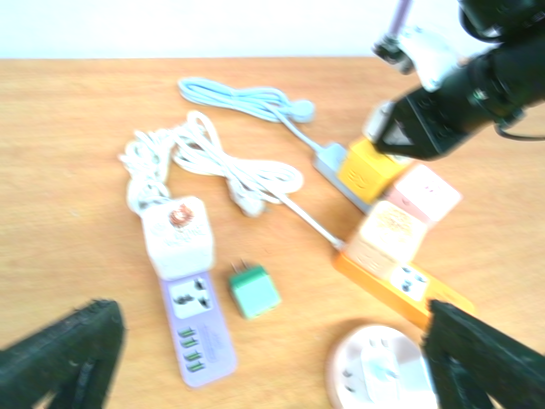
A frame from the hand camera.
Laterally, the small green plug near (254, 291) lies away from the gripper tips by 2 centimetres to the left.
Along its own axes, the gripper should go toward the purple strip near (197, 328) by 7 centimetres to the left and 17 centimetres down.
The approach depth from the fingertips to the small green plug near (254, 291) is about 20 centimetres.
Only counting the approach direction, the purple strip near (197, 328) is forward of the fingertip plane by 16 centimetres.
